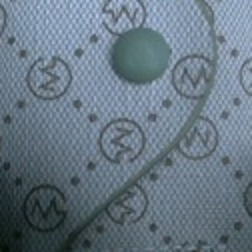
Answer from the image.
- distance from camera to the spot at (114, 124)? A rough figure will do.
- ~3 in
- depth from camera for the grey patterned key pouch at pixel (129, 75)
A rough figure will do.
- ~3 in
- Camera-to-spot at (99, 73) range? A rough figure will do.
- ~3 in
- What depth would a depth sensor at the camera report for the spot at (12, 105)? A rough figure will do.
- ~3 in
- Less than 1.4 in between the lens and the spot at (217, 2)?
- no
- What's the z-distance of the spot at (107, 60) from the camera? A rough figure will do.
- ~3 in
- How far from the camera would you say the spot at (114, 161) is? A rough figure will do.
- ~3 in
